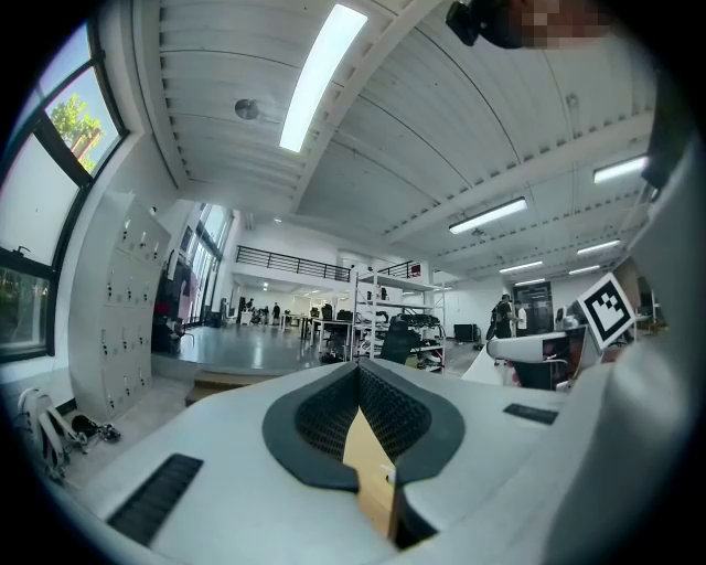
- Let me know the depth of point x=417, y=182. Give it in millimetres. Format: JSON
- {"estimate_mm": 1855}
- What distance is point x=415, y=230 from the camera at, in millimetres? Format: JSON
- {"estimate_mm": 2665}
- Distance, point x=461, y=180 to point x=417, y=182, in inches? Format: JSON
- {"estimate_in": 22.4}
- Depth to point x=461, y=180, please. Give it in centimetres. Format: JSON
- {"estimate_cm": 168.2}
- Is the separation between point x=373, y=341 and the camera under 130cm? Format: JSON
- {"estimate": false}
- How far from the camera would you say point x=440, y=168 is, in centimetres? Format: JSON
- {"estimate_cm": 157.8}
